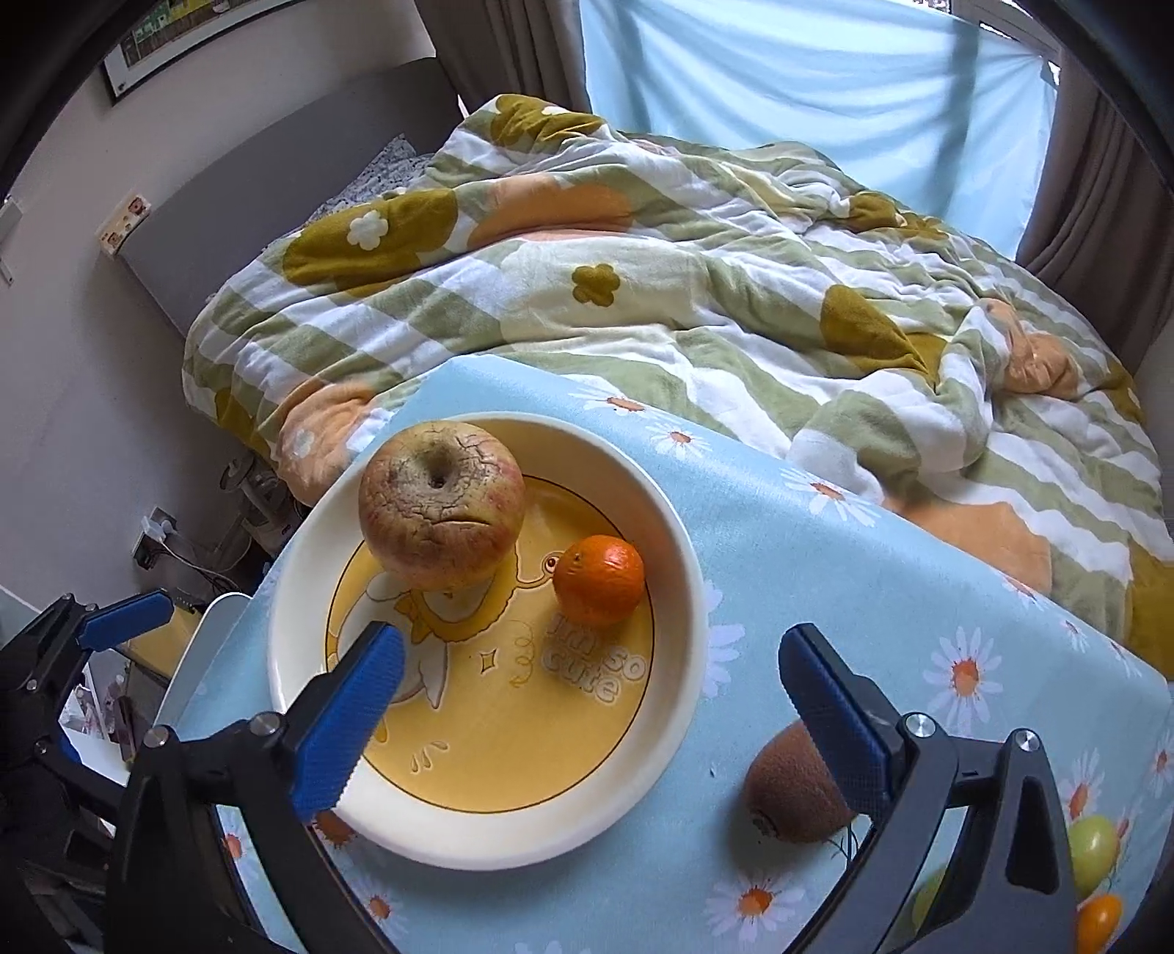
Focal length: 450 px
Input: Let me know the depth of the plate at column 523, row 730. Give it in millimetres. Roughly is fine.
Output: 165
Input: Find the real distance, not the image one, between the plate at column 523, row 730 and the small mandarin at column 601, row 571. Give it in millimetres. Roughly is fine.
Output: 74
Input: How wide should I open the fingers to get around the small mandarin at column 601, row 571? Give it in millimetres. Roughly is fine.
Output: 35
Input: Give me the range from the camera to the small mandarin at column 601, row 571. Give it in millimetres. Roughly is fine.
Output: 163
